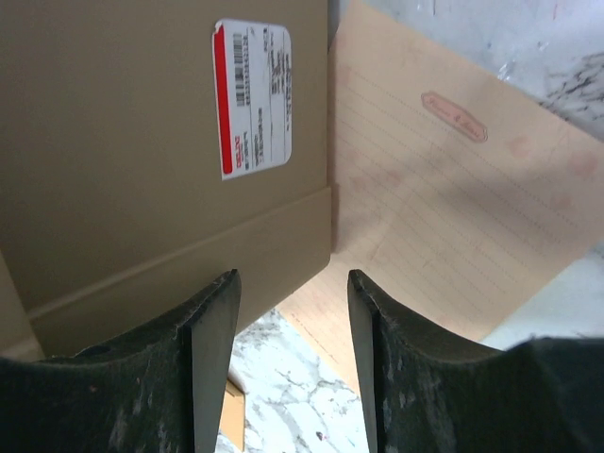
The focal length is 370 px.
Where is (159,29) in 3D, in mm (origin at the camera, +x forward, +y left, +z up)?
(105, 41, 57)

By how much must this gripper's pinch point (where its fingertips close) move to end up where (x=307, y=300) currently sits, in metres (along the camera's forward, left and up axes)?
(0.112, -0.007, -0.031)

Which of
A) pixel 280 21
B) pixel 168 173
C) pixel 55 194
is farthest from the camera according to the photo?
pixel 280 21

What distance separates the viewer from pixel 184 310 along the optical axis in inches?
3.95

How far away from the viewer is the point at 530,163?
0.466 ft

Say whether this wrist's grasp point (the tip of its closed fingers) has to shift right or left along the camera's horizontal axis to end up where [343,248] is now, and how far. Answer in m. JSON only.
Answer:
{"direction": "right", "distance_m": 0.029}

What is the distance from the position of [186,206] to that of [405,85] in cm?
10.9

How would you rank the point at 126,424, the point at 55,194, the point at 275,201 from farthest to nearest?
the point at 275,201, the point at 55,194, the point at 126,424

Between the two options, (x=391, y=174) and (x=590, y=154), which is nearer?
(x=590, y=154)

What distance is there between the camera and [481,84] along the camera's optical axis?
0.144 metres

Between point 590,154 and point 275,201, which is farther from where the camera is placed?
point 275,201

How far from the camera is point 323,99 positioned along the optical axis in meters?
0.179

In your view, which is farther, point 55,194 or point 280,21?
point 280,21

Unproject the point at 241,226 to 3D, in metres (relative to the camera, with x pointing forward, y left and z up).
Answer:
(0.152, 0.026, 0.001)

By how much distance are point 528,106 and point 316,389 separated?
242mm

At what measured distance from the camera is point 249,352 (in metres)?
0.344

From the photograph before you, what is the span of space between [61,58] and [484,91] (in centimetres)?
14.1

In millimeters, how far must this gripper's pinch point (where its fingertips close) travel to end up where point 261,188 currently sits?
40

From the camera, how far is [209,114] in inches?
4.95

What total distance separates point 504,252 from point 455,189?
34 millimetres

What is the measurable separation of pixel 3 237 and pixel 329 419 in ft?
0.888

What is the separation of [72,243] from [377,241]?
0.481ft

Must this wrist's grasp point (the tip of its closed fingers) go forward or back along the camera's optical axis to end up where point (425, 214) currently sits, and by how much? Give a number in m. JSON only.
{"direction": "forward", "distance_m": 0.030}

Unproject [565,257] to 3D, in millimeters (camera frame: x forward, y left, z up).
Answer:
(144, -103, -11)

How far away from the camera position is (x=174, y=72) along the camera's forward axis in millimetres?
111

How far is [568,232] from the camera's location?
0.141 metres

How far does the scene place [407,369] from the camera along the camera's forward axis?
62mm
